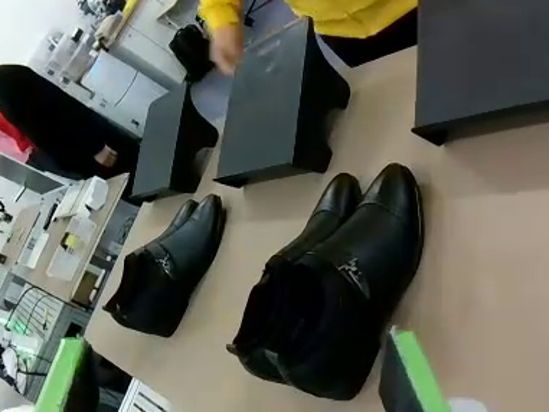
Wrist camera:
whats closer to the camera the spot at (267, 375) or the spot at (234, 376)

the spot at (267, 375)

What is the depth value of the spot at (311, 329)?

about 498 mm

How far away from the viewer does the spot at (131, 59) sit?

about 4328 mm

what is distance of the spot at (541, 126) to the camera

about 491 mm

